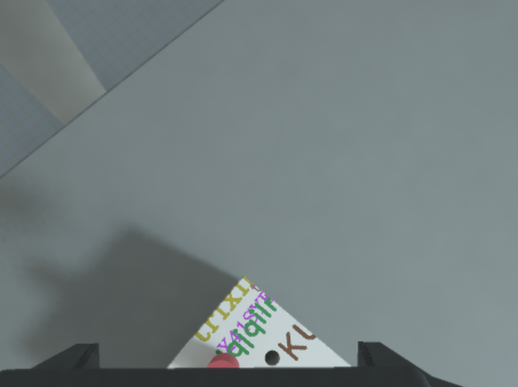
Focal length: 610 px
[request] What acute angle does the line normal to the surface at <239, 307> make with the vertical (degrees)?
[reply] 0
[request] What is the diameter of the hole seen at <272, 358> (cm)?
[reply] 0.6
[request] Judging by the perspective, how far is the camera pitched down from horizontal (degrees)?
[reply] 80
